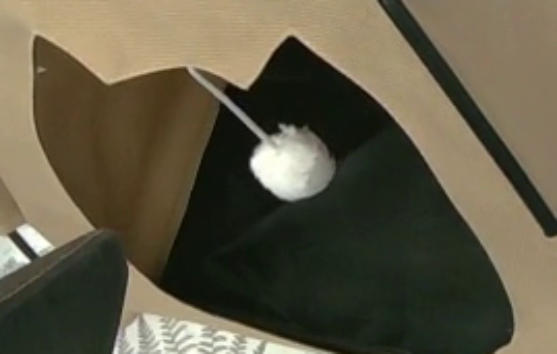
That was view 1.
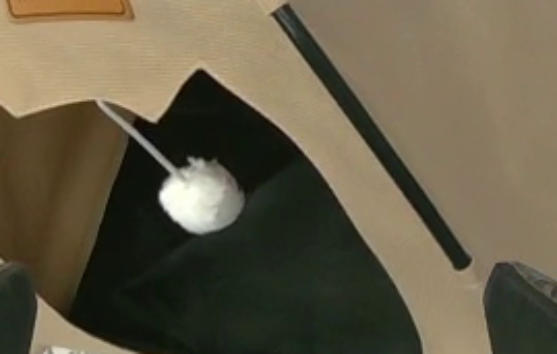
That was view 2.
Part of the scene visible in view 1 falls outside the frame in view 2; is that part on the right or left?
left

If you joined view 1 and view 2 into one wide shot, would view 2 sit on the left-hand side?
no

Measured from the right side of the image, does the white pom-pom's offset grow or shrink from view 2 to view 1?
shrink

